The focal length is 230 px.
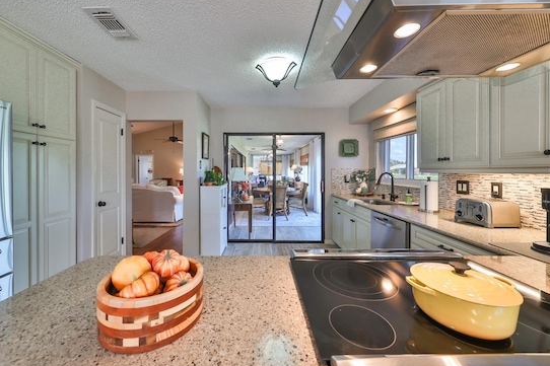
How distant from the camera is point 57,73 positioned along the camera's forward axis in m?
1.95

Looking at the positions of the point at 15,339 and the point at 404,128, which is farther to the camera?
the point at 404,128

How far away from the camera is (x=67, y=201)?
213 centimetres

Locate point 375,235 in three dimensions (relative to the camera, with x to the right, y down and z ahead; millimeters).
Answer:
(1048, 542, 2522)

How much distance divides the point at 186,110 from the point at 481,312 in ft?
10.7

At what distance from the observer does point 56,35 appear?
67.0 inches

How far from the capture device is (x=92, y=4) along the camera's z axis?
53.7 inches

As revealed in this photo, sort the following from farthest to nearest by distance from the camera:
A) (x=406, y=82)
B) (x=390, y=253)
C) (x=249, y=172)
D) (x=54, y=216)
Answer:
(x=249, y=172) > (x=406, y=82) > (x=54, y=216) > (x=390, y=253)

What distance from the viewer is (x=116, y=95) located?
2762 millimetres

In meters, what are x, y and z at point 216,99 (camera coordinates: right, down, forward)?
(-0.91, -1.29, 3.38)

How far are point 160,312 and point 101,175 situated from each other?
8.99 feet

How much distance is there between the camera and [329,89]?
120 inches

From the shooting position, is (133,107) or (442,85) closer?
(442,85)

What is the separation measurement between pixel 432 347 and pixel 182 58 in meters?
2.56

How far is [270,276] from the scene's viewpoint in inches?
36.3

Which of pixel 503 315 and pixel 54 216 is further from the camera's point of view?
pixel 54 216

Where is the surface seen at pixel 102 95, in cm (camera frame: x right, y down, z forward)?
(-206, -105, 252)

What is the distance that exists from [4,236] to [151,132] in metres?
7.91

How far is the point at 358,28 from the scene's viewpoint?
0.71 metres

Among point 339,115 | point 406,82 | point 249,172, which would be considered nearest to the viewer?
point 406,82

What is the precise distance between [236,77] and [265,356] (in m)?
2.66

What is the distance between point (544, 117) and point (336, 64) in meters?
1.41

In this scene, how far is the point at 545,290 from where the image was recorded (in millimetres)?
869
